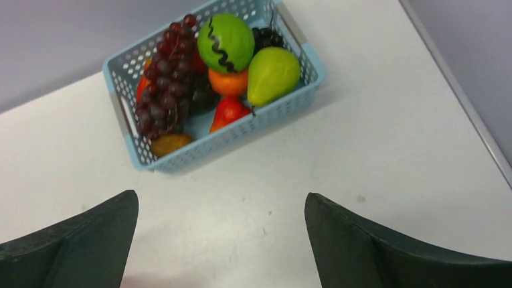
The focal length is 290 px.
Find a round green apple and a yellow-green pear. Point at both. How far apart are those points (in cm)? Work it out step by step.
Round green apple: pixel (225, 41), depth ~ 38.2 cm
Yellow-green pear: pixel (272, 75), depth ~ 39.1 cm
Difference across the image ~ 7.6 cm
Depth difference = 39.1 - 38.2 = 0.9 cm
Distance = sqrt(difference across the image**2 + depth difference**2) = sqrt(7.6**2 + 0.9**2) = 7.7 cm
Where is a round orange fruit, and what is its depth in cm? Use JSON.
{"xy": [228, 82], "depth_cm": 44.6}
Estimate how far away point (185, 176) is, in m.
0.487
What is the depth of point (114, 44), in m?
0.538
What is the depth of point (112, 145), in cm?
53.4
